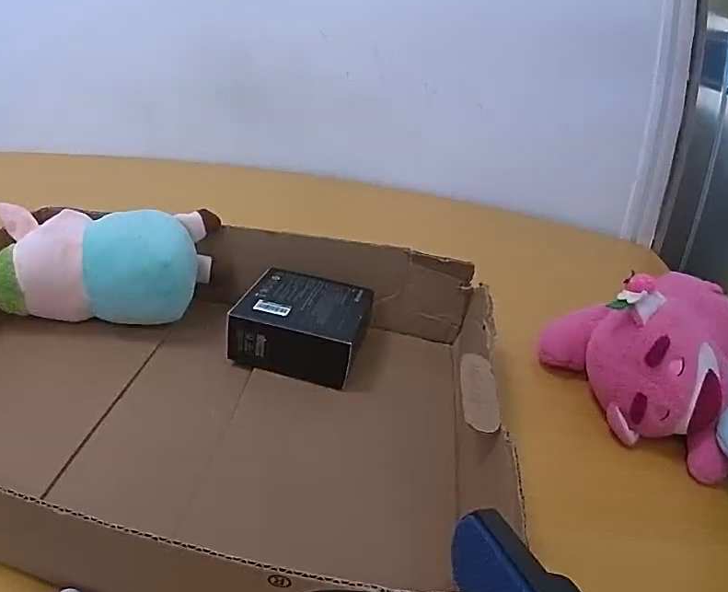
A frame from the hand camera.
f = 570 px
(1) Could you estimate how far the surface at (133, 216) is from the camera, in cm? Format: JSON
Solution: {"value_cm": 44.3}
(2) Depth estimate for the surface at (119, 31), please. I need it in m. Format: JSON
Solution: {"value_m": 0.861}
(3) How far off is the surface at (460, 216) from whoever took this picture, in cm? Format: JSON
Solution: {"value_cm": 89.1}
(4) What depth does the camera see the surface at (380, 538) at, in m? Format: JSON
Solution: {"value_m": 0.316}
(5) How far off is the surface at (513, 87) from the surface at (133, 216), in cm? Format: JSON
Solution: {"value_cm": 69.2}
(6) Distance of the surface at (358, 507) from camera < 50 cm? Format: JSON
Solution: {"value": true}
